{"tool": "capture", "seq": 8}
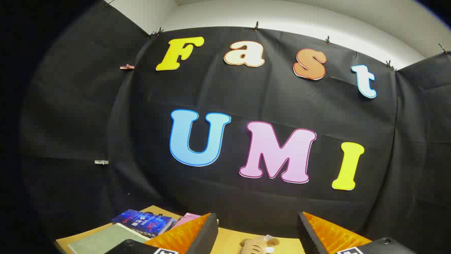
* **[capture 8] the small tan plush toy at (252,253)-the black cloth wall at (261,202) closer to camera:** the small tan plush toy
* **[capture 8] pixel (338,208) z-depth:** 66 centimetres
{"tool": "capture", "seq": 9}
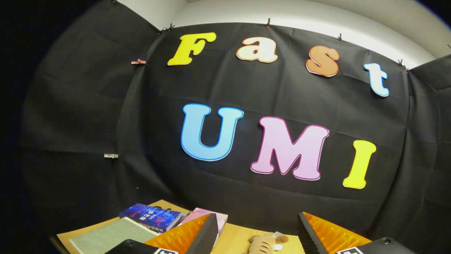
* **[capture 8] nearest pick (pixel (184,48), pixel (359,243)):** pixel (359,243)
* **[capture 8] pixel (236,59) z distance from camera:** 97 centimetres
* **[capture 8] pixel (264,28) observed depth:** 101 centimetres
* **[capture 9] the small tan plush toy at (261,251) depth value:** 41 centimetres
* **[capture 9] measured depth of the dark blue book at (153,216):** 57 centimetres
